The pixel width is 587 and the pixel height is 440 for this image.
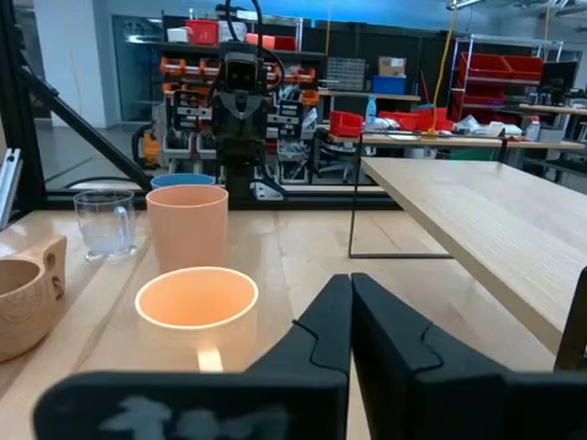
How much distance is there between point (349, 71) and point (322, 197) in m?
3.905

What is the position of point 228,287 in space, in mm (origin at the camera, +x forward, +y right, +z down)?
(320, -52, 55)

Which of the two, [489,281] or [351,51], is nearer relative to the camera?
[489,281]

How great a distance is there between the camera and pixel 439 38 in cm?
453.1

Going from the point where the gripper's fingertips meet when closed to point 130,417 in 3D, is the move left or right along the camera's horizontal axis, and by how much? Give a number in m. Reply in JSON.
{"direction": "left", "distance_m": 0.030}

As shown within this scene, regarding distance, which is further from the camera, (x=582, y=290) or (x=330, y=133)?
(x=330, y=133)

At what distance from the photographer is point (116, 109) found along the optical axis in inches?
193.31

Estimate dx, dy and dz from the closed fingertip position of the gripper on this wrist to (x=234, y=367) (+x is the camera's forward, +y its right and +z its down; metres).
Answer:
(0.162, -0.055, 0.082)

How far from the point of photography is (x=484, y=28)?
469.9 cm

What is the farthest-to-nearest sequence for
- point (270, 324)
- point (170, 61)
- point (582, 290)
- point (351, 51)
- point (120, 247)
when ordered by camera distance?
point (351, 51)
point (170, 61)
point (120, 247)
point (270, 324)
point (582, 290)

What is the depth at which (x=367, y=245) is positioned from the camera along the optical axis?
0.612m

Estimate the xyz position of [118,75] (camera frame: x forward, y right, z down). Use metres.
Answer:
(4.804, -2.099, -1.737)

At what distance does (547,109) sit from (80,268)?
12.938 feet

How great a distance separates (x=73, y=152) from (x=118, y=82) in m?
1.014

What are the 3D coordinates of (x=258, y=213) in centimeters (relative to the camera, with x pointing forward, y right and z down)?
(74.4, -6.4, -1.2)

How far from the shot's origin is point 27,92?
64.8 cm

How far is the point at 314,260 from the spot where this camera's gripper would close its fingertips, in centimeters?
44.9

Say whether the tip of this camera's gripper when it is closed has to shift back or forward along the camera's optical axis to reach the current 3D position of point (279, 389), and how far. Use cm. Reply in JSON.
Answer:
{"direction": "back", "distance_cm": 7.4}

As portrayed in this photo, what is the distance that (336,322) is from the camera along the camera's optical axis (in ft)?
0.241

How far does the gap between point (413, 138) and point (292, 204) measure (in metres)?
1.854

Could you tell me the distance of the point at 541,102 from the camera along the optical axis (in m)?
3.642

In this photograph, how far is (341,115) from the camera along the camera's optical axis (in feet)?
7.778

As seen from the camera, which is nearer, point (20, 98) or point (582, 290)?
point (582, 290)

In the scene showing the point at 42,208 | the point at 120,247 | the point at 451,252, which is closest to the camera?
the point at 451,252

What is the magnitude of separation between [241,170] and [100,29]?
4900mm

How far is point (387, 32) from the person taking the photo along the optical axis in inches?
172.11

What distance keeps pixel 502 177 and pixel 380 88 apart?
437.0 centimetres
